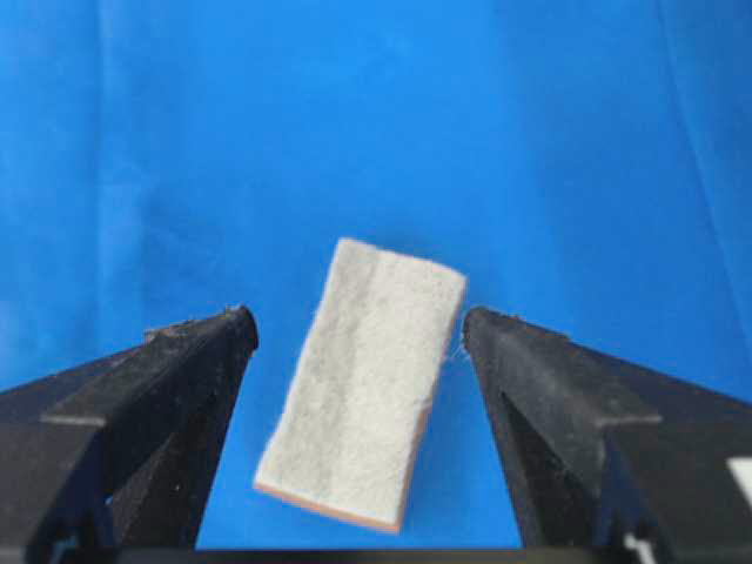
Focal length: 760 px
Can you estimate how wide the sponge actually is in millimeters? Answer: A gripper closing on the sponge needs an opening of about 54 mm.
I need the length of the sponge. In millimeters, please. Answer: The physical length of the sponge comes to roughly 110 mm.
Depth reading at the sponge in millimeters? Answer: The sponge appears at a camera distance of 302 mm.
